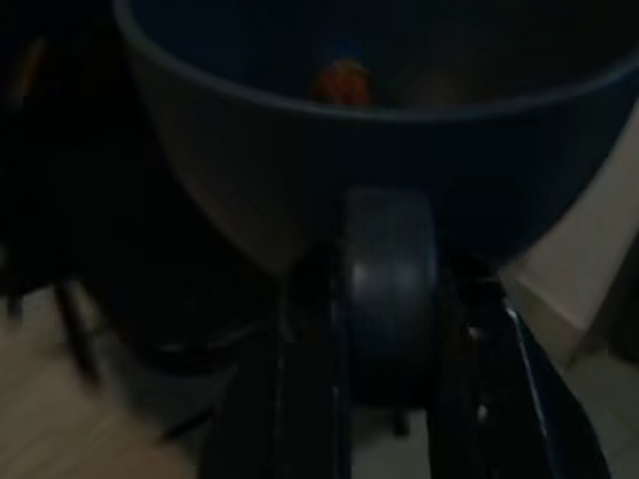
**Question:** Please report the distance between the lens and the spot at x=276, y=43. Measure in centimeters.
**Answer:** Looks like 18.8 cm.

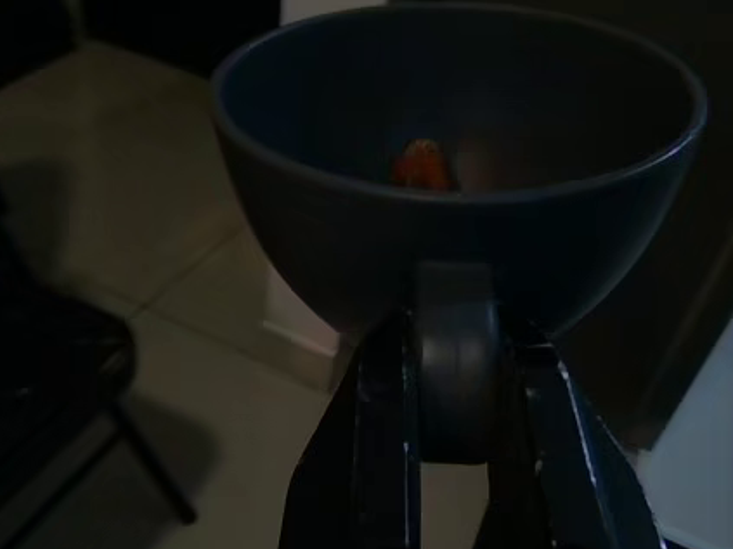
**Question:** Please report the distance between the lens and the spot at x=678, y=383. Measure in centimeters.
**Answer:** Looks like 115.4 cm.

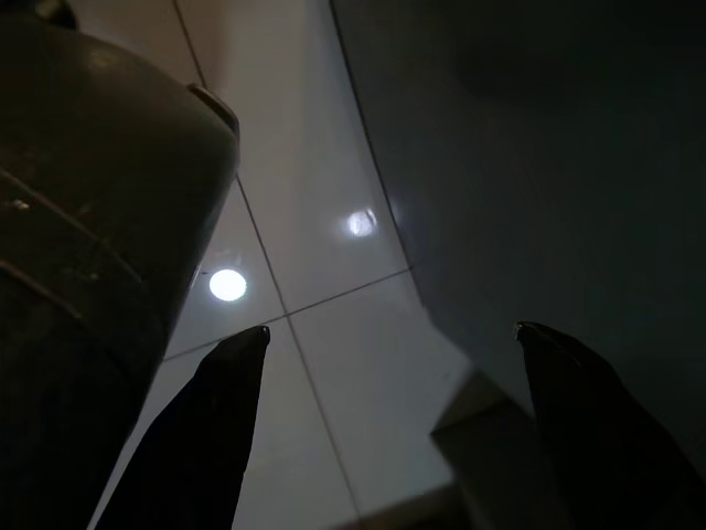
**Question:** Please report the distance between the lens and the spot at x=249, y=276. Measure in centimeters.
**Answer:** Looks like 66.6 cm.

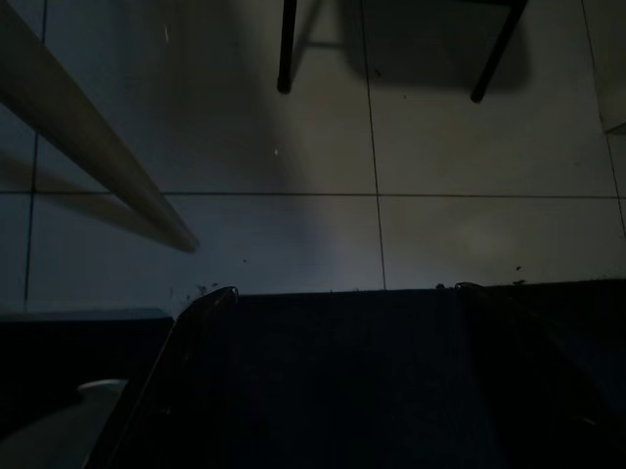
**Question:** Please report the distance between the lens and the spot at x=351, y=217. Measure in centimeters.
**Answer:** Looks like 75.1 cm.

